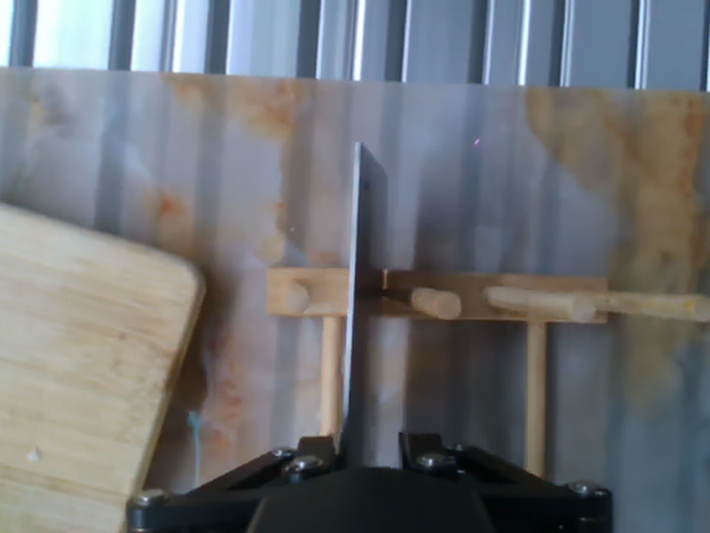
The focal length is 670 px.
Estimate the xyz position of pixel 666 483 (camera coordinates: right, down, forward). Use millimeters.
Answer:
(152, 106, 323)

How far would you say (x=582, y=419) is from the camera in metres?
0.32

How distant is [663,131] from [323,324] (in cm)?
19.1

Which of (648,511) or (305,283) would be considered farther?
(648,511)

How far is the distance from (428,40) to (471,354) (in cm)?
14.8

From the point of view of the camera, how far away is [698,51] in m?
0.33

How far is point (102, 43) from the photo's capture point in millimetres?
293

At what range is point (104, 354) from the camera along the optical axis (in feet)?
0.90

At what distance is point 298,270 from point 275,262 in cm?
1.4

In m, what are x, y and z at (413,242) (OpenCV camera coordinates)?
(0.027, -0.011, 0.308)

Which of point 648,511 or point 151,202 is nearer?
point 151,202

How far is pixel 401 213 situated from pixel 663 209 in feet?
0.43

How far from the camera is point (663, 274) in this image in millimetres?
323

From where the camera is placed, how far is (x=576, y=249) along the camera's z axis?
1.043 feet

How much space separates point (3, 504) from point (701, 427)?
1.032 ft

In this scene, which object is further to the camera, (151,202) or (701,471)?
(701,471)

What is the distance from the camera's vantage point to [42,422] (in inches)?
10.70

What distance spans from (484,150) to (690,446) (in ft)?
0.58

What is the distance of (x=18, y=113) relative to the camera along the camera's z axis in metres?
0.29

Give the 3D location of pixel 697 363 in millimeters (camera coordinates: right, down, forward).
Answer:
(169, 48, 326)

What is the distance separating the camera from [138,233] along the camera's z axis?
0.960 ft
